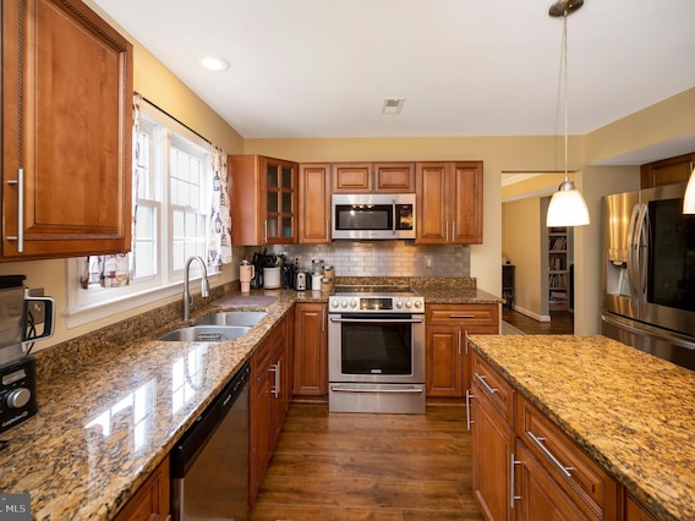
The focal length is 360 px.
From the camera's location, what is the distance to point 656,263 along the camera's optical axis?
280 centimetres

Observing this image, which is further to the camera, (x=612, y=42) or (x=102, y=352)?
(x=612, y=42)

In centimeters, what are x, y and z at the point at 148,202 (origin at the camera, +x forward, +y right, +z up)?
(210, -119, 35)

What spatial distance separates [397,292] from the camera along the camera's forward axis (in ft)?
10.9

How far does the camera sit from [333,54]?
2.08 meters

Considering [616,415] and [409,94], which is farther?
[409,94]

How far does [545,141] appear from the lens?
3.66 meters

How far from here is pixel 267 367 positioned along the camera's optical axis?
6.90ft

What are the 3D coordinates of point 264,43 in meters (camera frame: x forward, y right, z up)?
(1.96, -0.46, 1.20)

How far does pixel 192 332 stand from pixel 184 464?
1.26 metres

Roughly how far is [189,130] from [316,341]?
1947mm

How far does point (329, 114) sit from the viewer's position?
3051 millimetres

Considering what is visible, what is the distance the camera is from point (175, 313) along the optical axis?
7.42ft

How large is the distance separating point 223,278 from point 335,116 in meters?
1.75

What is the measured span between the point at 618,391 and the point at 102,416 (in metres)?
1.62

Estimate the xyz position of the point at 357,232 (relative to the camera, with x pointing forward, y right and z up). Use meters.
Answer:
(3.44, 0.10, 0.27)

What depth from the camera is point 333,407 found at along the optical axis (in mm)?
3025

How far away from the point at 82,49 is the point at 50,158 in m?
0.41

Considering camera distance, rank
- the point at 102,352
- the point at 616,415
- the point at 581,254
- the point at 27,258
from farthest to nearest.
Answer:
the point at 581,254, the point at 102,352, the point at 616,415, the point at 27,258

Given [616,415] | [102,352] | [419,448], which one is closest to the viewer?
[616,415]

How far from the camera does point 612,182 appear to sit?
142 inches

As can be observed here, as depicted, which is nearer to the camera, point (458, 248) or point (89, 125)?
point (89, 125)

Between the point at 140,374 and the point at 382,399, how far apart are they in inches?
83.9
